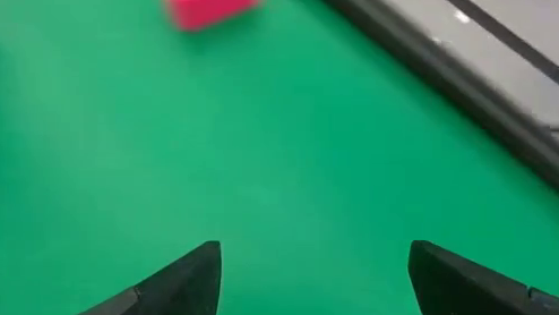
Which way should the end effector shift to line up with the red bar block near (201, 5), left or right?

left

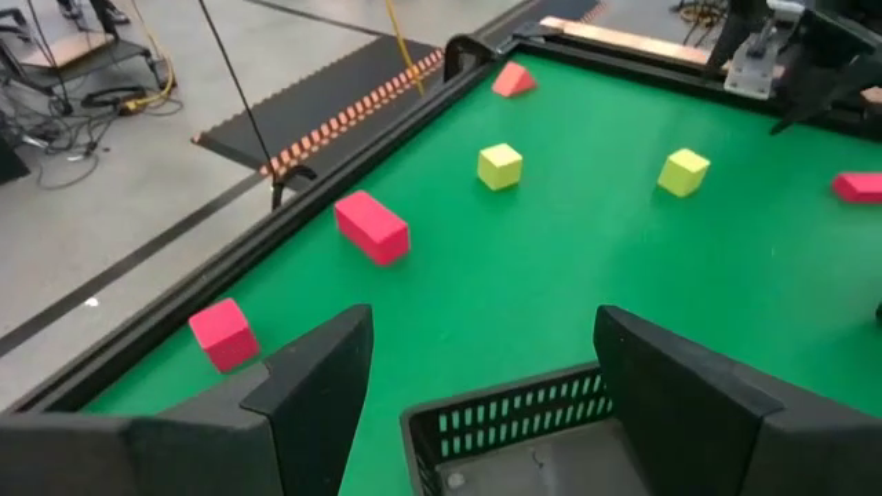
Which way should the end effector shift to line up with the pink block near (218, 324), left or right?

left

